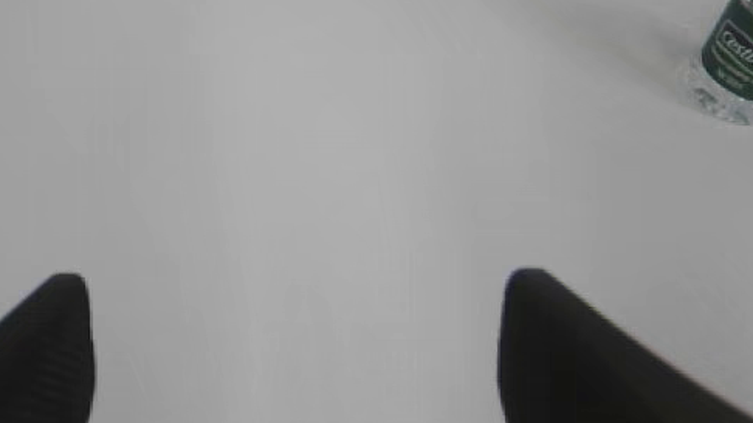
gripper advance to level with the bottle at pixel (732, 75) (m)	0.32
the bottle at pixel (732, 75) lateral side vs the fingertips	right
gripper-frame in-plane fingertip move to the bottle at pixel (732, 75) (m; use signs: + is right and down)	(0.26, 0.07)
